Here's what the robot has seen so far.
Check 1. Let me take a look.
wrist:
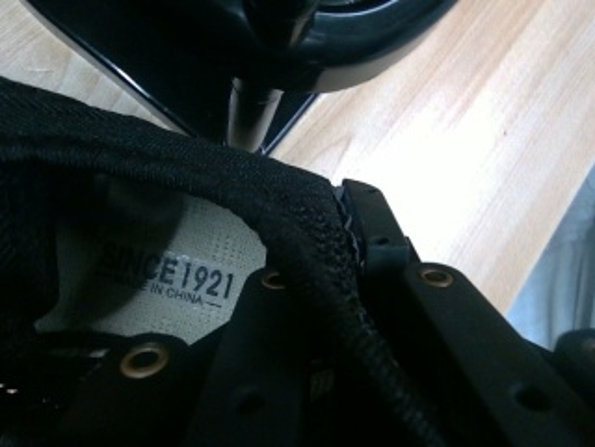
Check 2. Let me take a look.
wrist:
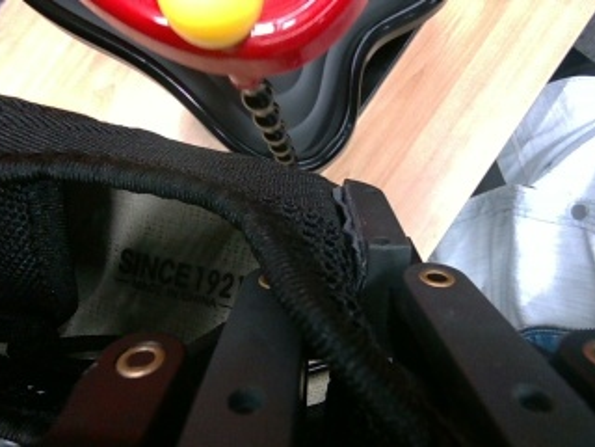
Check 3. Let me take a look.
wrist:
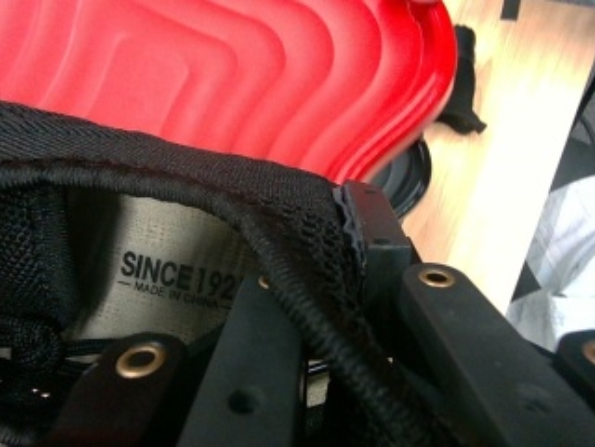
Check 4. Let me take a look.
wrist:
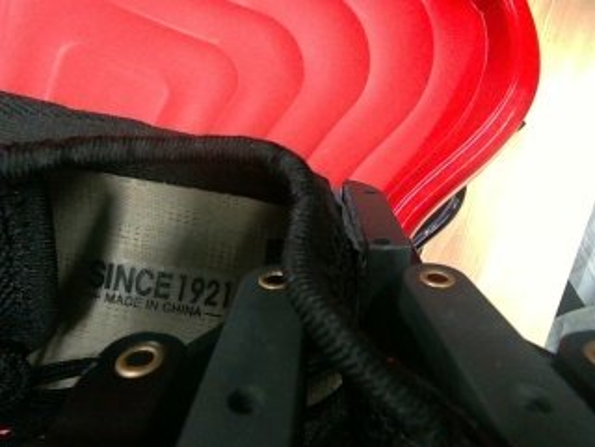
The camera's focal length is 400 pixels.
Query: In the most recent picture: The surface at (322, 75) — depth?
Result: ~16.0cm
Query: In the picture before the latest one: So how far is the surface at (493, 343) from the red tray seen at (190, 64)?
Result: ~19.8cm
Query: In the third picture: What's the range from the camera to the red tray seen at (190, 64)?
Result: ~20.9cm
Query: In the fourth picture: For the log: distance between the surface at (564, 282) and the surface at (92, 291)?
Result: ~45.7cm
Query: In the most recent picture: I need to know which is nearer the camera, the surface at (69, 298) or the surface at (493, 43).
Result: the surface at (69, 298)
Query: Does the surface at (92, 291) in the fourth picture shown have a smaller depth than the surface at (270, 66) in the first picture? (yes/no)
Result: no
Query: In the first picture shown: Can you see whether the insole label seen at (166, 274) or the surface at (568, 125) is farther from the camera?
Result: the surface at (568, 125)
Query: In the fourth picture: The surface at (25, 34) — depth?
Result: ~13.6cm
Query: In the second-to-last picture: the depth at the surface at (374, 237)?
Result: ~8.8cm
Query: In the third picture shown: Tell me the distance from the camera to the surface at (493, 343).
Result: ~6.1cm
